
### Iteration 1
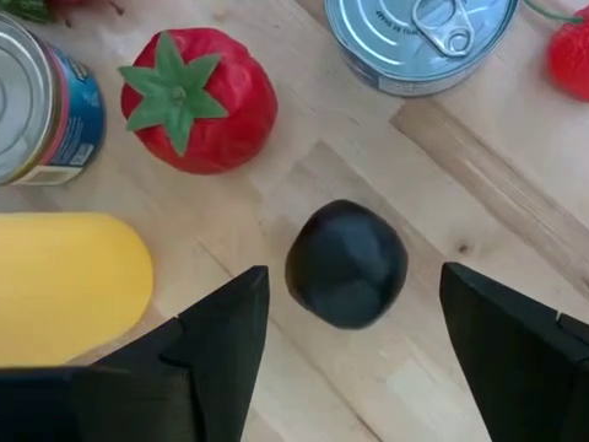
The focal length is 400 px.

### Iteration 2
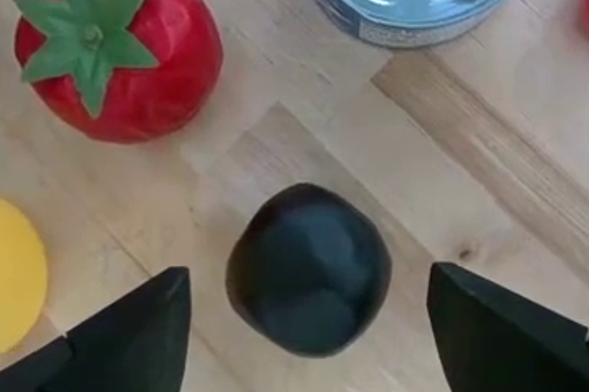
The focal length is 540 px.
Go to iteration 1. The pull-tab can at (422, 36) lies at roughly 174 millimeters from the camera.

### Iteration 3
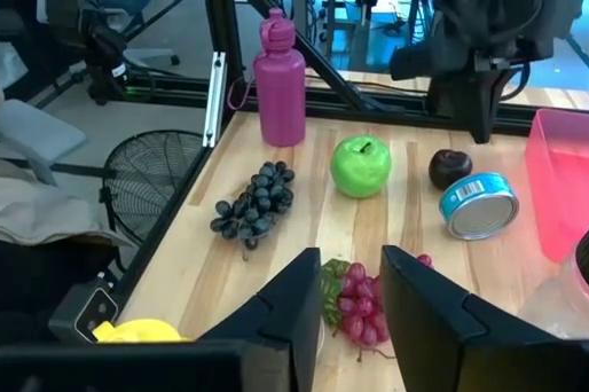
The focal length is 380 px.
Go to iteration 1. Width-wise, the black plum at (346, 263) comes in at 49 millimeters.
